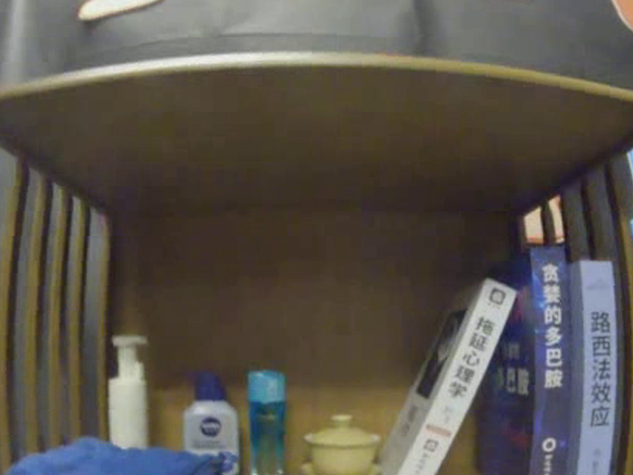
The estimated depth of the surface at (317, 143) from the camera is 45.0 centimetres.
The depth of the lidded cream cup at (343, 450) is 46.0 centimetres.
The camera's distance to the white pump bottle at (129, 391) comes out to 49.7 centimetres.
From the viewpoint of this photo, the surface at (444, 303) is 63.0 centimetres away.
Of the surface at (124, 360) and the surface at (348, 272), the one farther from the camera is the surface at (348, 272).
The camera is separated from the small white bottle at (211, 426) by 50.2 centimetres.
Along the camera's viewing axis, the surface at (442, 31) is 82.5 centimetres out.
